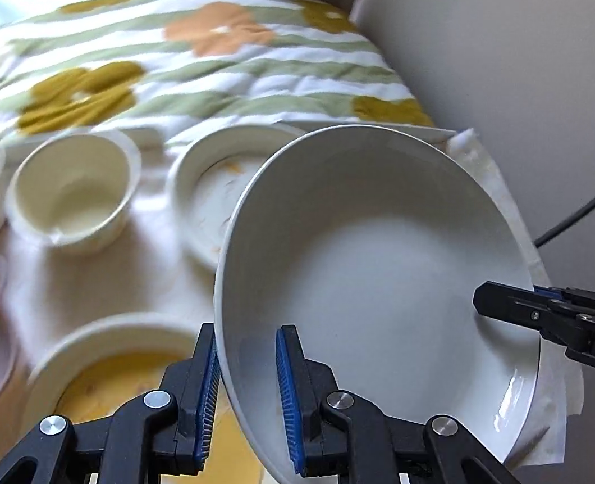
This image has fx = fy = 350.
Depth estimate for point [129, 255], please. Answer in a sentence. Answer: I'd say 26.7 cm.
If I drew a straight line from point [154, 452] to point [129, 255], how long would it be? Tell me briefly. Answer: Roughly 23.7 cm in a straight line.
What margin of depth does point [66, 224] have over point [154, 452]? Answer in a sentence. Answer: Point [66, 224] is farther by 19.9 cm.
